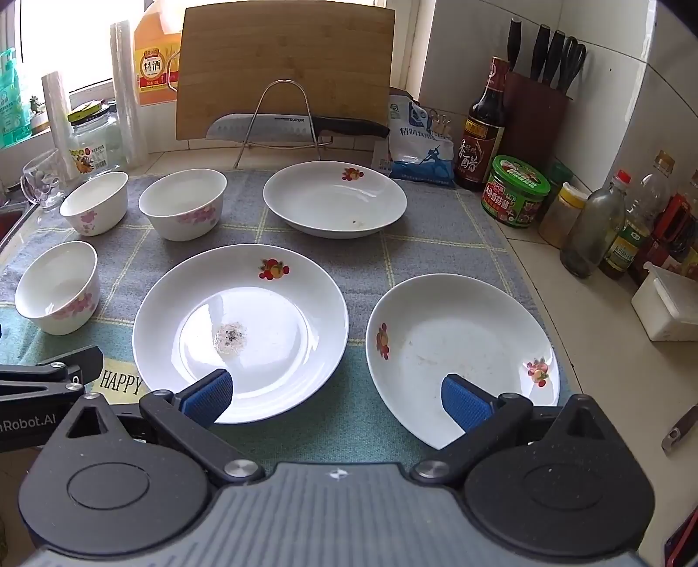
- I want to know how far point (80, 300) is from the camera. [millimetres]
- About 230 mm from the camera.
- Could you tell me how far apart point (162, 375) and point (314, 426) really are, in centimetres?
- That's roughly 12.5 cm.
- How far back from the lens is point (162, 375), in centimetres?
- Its depth is about 22.1 cm.
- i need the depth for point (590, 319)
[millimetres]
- 335 mm from the camera.
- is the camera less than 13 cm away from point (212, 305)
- No
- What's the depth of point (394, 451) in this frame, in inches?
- That's 8.7 in.
